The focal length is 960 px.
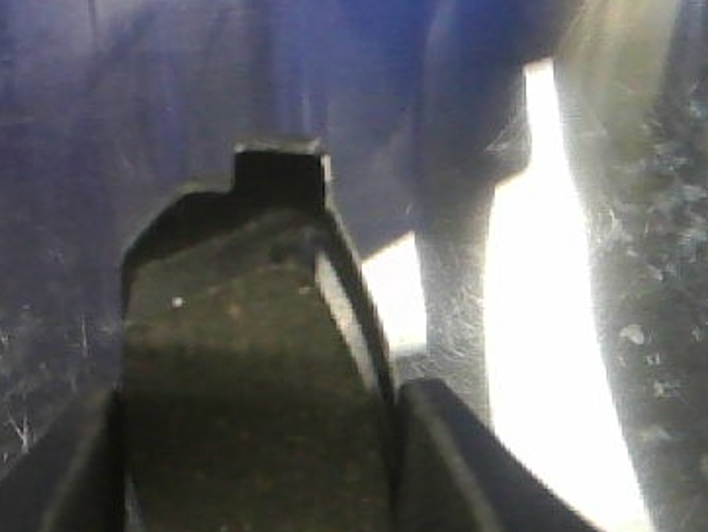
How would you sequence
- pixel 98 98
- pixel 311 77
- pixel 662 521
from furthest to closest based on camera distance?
pixel 311 77
pixel 98 98
pixel 662 521

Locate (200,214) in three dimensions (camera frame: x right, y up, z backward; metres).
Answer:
(-0.018, 0.006, -0.114)

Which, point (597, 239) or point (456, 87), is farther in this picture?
point (456, 87)

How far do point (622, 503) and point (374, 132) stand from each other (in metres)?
0.20

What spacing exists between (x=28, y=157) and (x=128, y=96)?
59mm

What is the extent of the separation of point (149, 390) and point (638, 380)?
34.8 centimetres

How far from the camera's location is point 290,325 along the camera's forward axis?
0.363ft

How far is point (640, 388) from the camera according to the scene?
42.8cm

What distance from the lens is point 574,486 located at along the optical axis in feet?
1.30

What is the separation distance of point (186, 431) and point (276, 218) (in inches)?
1.15

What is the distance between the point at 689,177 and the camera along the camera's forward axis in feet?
1.65

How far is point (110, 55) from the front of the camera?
1.516ft

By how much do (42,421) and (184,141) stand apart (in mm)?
151

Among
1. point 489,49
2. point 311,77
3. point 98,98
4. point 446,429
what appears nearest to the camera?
point 446,429

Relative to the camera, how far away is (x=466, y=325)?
0.42 m

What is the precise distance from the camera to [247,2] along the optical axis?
505 mm

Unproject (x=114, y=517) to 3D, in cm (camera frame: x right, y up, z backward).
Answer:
(-2.8, -2.9, -11.3)

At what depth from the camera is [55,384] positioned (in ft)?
1.21

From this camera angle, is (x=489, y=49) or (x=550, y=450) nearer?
(x=550, y=450)

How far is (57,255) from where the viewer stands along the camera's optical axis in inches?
15.62

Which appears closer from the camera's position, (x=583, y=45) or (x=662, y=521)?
(x=662, y=521)

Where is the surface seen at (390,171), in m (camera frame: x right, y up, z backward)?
(0.017, 0.045, -0.463)

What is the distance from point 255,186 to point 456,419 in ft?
0.12
